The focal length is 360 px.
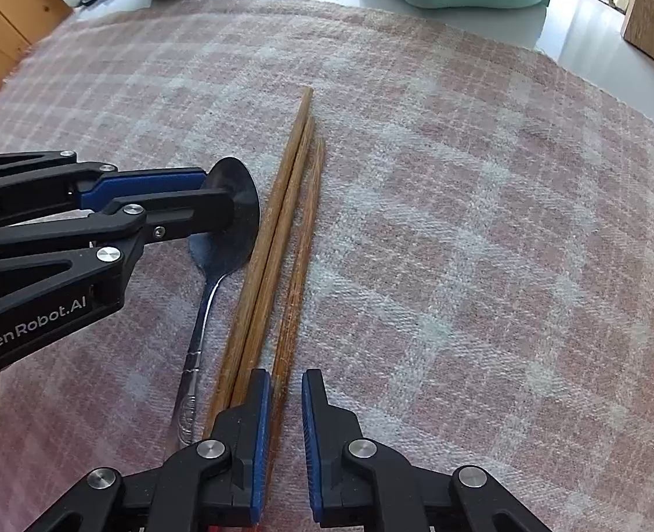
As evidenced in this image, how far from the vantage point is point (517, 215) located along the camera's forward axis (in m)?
0.137

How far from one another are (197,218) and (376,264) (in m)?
0.071

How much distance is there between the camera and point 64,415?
13.2 centimetres

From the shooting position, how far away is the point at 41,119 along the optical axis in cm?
22.2

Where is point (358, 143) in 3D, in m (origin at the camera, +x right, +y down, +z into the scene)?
(0.015, -0.056, 0.158)

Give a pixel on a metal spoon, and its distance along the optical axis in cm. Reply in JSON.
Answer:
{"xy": [214, 255], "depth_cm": 14.7}

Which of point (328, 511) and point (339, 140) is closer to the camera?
point (328, 511)

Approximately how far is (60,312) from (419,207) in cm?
13.2

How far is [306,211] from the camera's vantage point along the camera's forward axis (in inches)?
5.83

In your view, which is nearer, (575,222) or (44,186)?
(44,186)

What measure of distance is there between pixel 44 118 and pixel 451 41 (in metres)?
0.324

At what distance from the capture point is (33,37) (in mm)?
303

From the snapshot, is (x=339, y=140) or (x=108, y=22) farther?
(x=108, y=22)

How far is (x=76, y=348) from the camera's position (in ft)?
0.471

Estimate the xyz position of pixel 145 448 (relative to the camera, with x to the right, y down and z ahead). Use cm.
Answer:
(-7.6, 7.8, 12.4)

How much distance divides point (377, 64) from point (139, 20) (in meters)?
0.248

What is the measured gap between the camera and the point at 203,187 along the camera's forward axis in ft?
0.503

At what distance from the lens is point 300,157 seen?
0.156m
